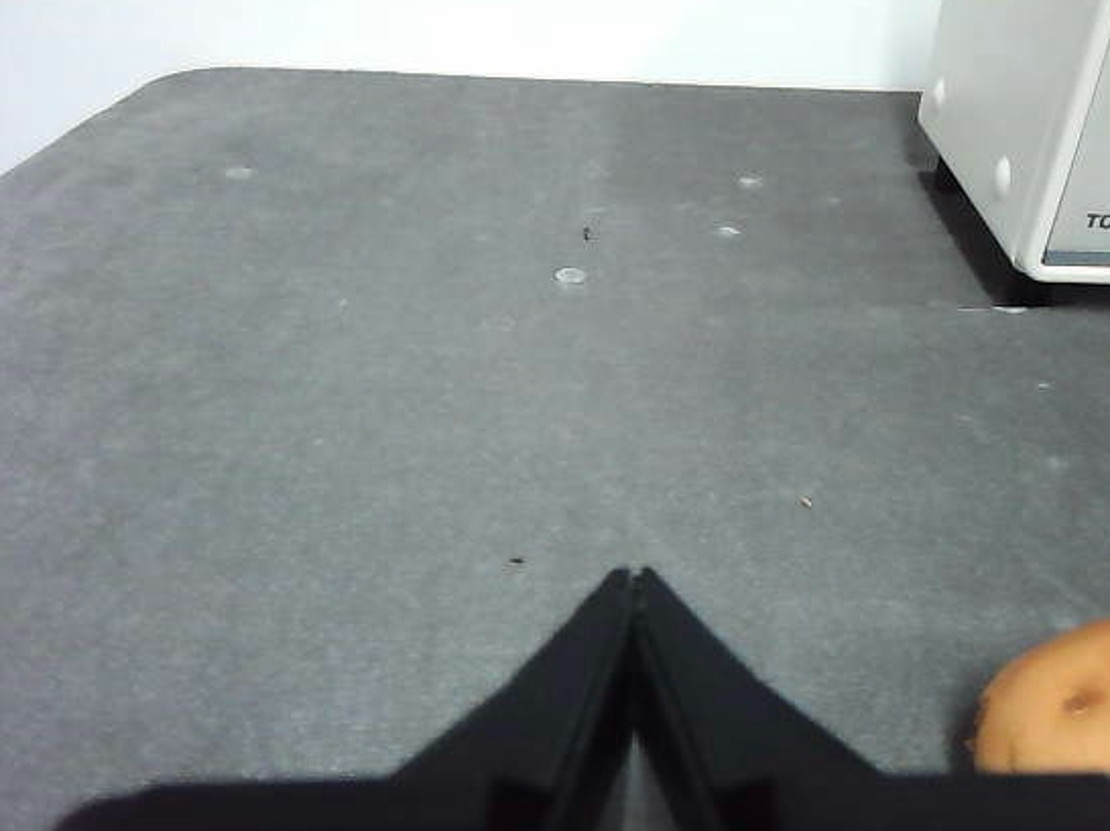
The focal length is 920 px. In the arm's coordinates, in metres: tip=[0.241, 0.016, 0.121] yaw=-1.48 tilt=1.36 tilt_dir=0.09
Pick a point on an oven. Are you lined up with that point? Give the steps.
Oven: at (1104, 110)
Going straight down, the gripper lands: below the picture
Offset right in the picture ≈ 0.183 m
Offset up in the picture ≈ 0.284 m
Picture right, in the arm's axes = (cos(yaw), sin(yaw)) = (cos(-1.48), sin(-1.48)) = (0.091, -0.996)
Picture up, in the arm's axes = (-sin(yaw), cos(yaw)) = (0.996, 0.091)
Move = offset right × picture right + offset up × picture up = 0.183 × (0.091, -0.996) + 0.284 × (0.996, 0.091) = (0.300, -0.156) m
Target = tip + move = (0.241, 0.016) + (0.300, -0.156) = (0.541, -0.140) m
Length of the move = √(0.300² + (-0.156)²) = 0.338 m
Lined up (within 0.02 m)? 0.338 ≥ 0.02, so no
